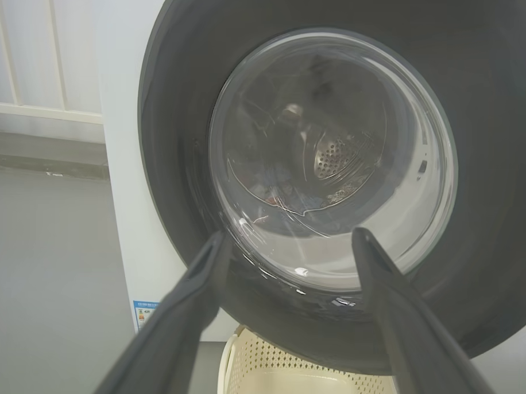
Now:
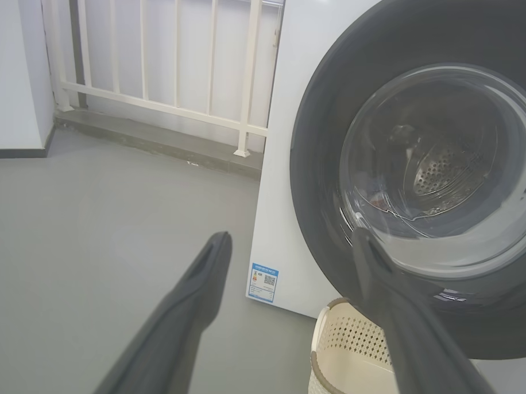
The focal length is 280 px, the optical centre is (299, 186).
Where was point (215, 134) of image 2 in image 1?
[81, 134]
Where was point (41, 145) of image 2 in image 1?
out of view
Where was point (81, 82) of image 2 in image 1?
out of view
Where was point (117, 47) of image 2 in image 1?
out of view
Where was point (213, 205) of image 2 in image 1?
[86, 225]
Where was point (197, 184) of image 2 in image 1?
[62, 202]
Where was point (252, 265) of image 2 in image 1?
[134, 303]
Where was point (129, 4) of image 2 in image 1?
out of view
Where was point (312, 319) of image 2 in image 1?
[223, 343]
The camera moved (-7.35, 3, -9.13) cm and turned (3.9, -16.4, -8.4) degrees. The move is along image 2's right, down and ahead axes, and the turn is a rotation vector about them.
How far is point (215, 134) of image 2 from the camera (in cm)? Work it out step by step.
In image 1: (81, 134)
Lens distortion: too large to triangulate
Depth by eye: about 140.1 cm
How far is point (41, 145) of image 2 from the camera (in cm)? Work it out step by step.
In image 1: out of view, so can't triangulate
Depth by eye: about 116.5 cm
